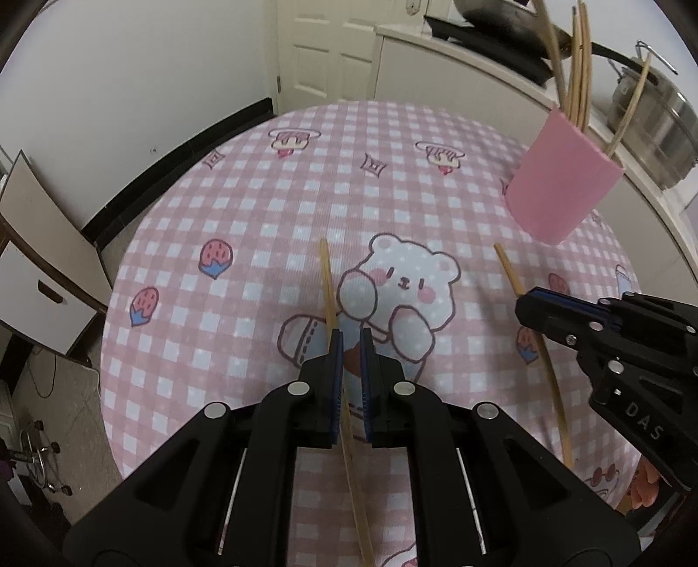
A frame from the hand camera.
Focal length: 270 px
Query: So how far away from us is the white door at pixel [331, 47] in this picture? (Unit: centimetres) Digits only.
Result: 92.2
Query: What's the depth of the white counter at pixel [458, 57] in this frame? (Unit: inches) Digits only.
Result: 13.1
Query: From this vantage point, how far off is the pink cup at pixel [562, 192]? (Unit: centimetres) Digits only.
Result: 15.8
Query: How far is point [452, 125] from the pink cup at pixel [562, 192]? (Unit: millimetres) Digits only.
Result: 175
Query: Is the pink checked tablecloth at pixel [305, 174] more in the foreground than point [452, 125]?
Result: Yes.
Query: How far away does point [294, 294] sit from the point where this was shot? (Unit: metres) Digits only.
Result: 0.162
